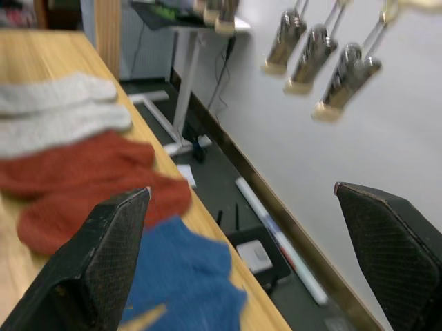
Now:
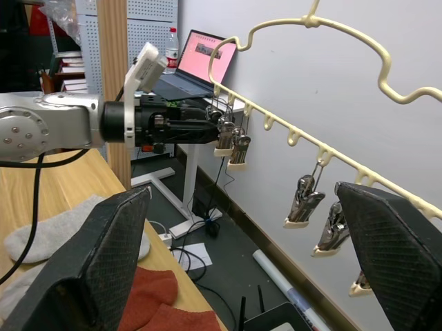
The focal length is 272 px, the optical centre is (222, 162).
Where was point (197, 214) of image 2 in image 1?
[186, 138]
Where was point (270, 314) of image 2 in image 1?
[243, 233]
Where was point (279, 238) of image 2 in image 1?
[262, 168]
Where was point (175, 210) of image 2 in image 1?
[164, 132]
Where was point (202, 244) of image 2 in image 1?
[188, 166]
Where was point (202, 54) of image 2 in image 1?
out of view
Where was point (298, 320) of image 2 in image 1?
[267, 240]
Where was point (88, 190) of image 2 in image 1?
[73, 67]
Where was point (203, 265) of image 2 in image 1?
hidden
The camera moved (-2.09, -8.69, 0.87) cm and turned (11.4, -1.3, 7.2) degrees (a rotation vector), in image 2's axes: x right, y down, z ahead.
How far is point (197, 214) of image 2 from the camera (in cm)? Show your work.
Match in image 1: (186, 138)
Lens distortion: small
Without the rotation = (186, 138) rotated by (-11.4, 1.3, -7.2) degrees = (193, 196)
Parallax in y = 196 - 214 = -18 px
Pixels from centre = 196 - 162 = 34 px
Depth = (focal length × move down - pixels from centre × move ahead) / parallax = (272 × (-8.69) - 34 × 0.87) / (-18) = (-2363.68 - 29.58) / (-18) = -2393.26 / (-18) = 133.0 cm
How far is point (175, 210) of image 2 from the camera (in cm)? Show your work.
Match in image 1: (164, 132)
Lens distortion: small
Without the rotation = (164, 132) rotated by (-11.4, 1.3, -7.2) degrees = (171, 193)
Parallax in y = 193 - 210 = -17 px
Pixels from centre = 193 - 162 = 31 px
Depth = (focal length × move down - pixels from centre × move ahead) / parallax = (272 × (-8.69) - 31 × 0.87) / (-17) = (-2363.68 - 26.97) / (-17) = -2390.65 / (-17) = 140.6 cm
